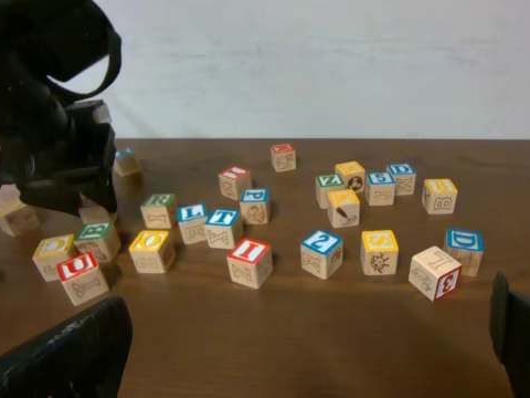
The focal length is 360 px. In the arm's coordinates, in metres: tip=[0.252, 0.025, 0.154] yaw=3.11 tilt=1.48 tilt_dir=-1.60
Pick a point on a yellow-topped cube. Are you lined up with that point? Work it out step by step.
Yellow-topped cube: pixel (379, 242)
Going straight down, the gripper lands: below the image
Error right in the image ≈ 0.057 m
Error up in the image ≈ 0.200 m
Image right, in the arm's axes = (cos(yaw), sin(yaw)) = (cos(3.11), sin(3.11)) = (-1.000, 0.032)
Image up, in the arm's axes = (-sin(yaw), cos(yaw)) = (-0.032, -1.000)
Move = error right × image right + error up × image up = 0.057 × (-1.000, 0.032) + 0.200 × (-0.032, -1.000) = (-0.063, -0.198) m
Target = tip + move = (0.252, 0.025) + (-0.063, -0.198) = (0.189, -0.173) m
Length of the move = √((-0.063)² + (-0.198)²) = 0.208 m
Lined up (within 0.02 m)? 0.208 ≥ 0.02, so no
